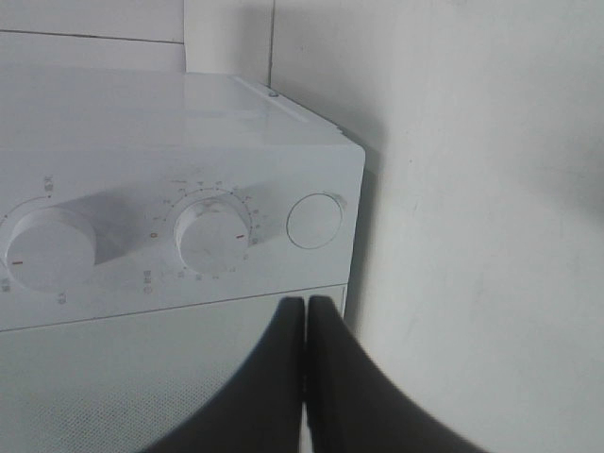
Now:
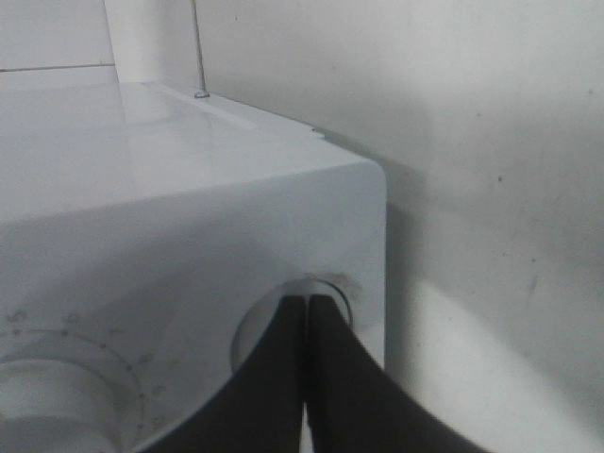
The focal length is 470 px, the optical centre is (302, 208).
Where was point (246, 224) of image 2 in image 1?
[302, 164]
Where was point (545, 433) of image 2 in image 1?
[412, 268]
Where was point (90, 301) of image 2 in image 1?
[242, 183]
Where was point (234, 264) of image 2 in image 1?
[295, 180]
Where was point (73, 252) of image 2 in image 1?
[240, 163]
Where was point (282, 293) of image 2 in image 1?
[312, 198]
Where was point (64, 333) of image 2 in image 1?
[231, 194]
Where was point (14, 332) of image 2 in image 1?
[216, 189]
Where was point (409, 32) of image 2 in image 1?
[386, 90]
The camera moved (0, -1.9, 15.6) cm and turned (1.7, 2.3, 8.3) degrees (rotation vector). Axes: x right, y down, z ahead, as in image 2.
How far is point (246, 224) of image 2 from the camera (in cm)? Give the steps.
Same point in image 1: (302, 164)
Lens distortion: small
Corrected for the turn = (302, 164) rotated by (-1.7, -2.3, -8.3) degrees = (278, 180)
Shift in y = 180 − 224 = -44 px
Pixels from centre = 180 − 208 = -28 px
Depth = (focal length × move down − pixels from centre × move ahead) / shift = (470 × (-1.9) − (-28) × 15.6) / (-44) = (-893 − (-436.8)) / (-44) = -456.2 / (-44) = 10.4 cm
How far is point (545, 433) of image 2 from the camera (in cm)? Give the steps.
Same point in image 1: (412, 268)
Lens distortion: small
Corrected for the turn = (412, 268) rotated by (-1.7, -2.3, -8.3) degrees = (401, 266)
Shift in y = 266 − 433 = -167 px
Pixels from centre = 266 − 208 = 58 px
Depth = (focal length × move down − pixels from centre × move ahead) / shift = (470 × (-1.9) − 58 × 15.6) / (-167) = (-893 − 904.8) / (-167) = -1797.8 / (-167) = 10.8 cm
